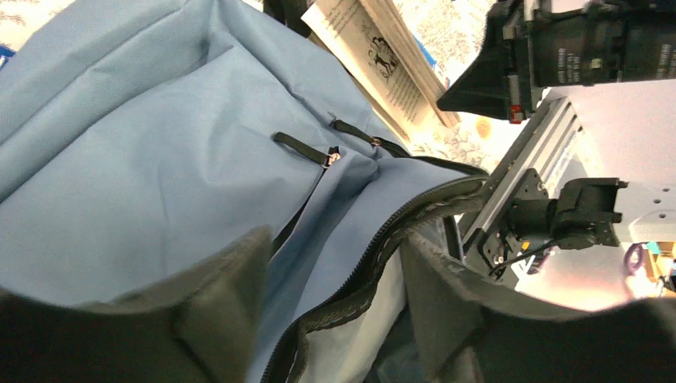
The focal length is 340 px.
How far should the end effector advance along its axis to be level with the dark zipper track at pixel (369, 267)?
approximately 2.0 cm
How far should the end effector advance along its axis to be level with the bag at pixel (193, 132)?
approximately 13.0 cm
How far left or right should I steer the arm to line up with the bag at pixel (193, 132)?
11.4 cm left
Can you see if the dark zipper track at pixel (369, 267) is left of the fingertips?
no
